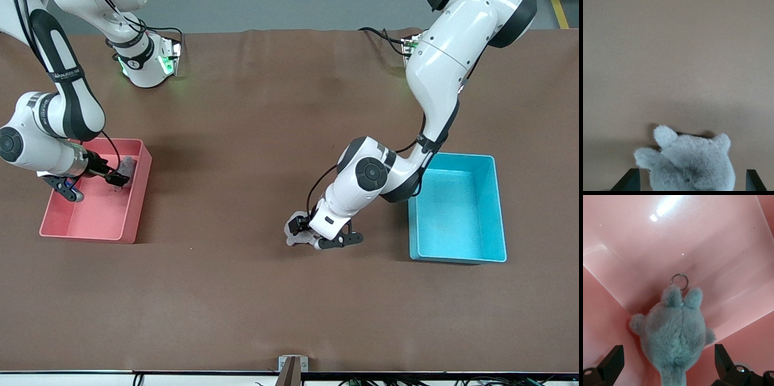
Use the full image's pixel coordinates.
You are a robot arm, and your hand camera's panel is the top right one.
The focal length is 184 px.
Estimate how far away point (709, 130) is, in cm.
23.4
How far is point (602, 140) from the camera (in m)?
0.194
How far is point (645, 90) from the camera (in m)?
0.202
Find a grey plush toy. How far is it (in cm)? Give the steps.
Position in the image: (691, 175)
Opposite edges: (649, 173), (734, 173)
Span in pixels = 734 − 649 = 85 px
Real span ≈ 8.6 cm
Distance from the camera = focal length × real span / span in pixels = 184 × 8.6 / 85 = 18.6 cm
